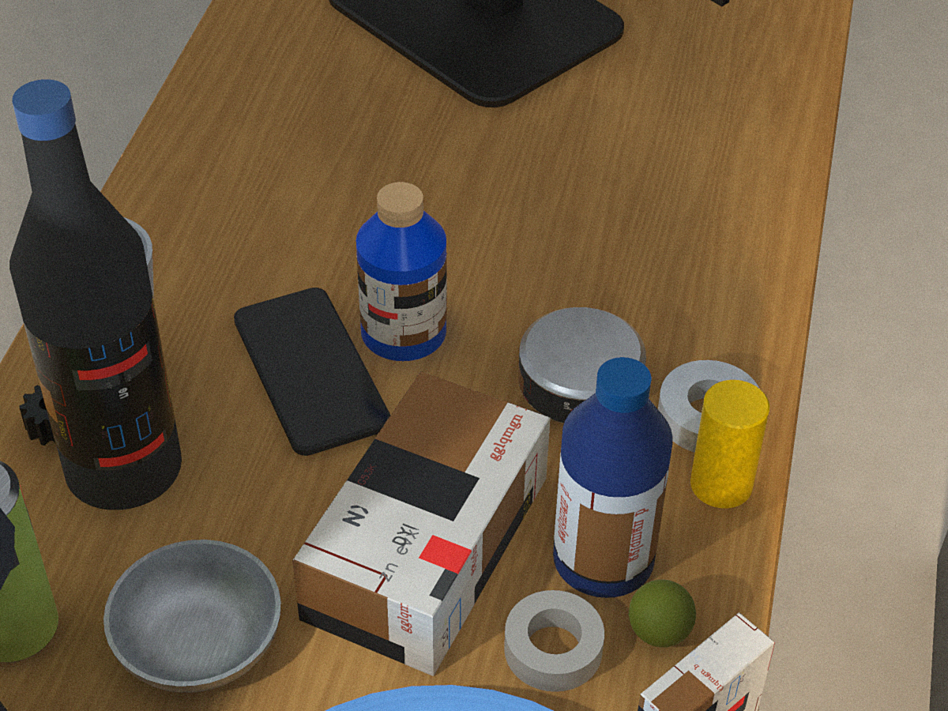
**Question:** Along the viewing direction, how far away is the bottle @ (611, 484) in cm?
**Answer:** 94.5 centimeters

**Question:** Depth estimate for the can @ (571, 357), please. [cm]
**Answer:** 111.5 centimeters

**Question:** Not the pixel distance, the real one: how far is pixel (933, 161) from the box @ (422, 522) in cm?
**Answer:** 194.1 centimeters

**Question:** Please compute the straight-line distance between the bowl @ (193, 615) and pixel (611, 563). [cm]
**Answer:** 25.4 centimeters

**Question:** Which is nearer to the camera, would you say: the box @ (422, 522) or pixel (159, 302)?
**Answer:** The box @ (422, 522)

**Question:** Tell me the distance between the camera and the bowl @ (193, 615). [cm]
**Answer:** 100.8 centimeters

**Question:** Compute the depth of pixel (518, 249) in camera coordinates. [cm]
**Answer:** 123.7 centimeters

